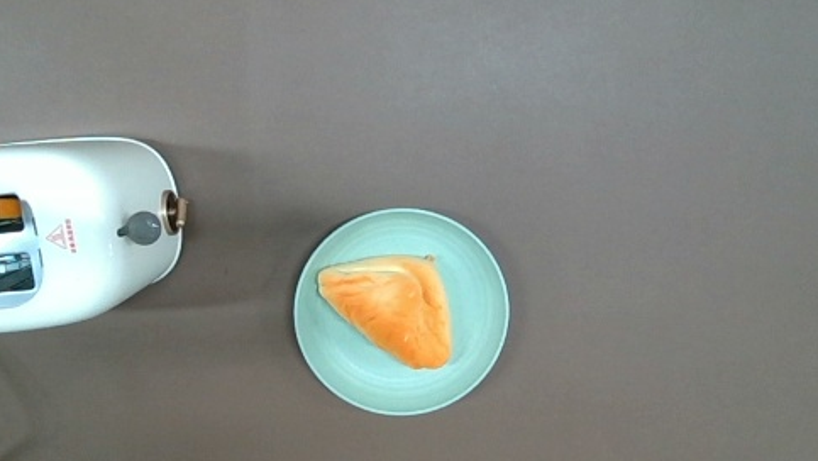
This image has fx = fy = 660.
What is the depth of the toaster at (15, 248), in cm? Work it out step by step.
True span ≈ 12.9 cm
Edges: (6, 145), (23, 329)
Span in the image = √((23 − 6)² + (329 − 145)²) = 185 px
Distance = focal length × true span ÷ span in the image = 660 × 12.9 ÷ 185 = 46.0 cm
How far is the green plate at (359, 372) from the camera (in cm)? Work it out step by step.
True span ≈ 20.0 cm
Edges: (295, 311), (508, 311)
Span in the image = 508 − 295 = 213 px
Distance = focal length × true span ÷ span in the image = 660 × 20.0 ÷ 213 = 62.0 cm
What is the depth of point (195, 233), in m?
0.609
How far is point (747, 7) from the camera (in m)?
0.588
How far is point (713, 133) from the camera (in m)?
0.606
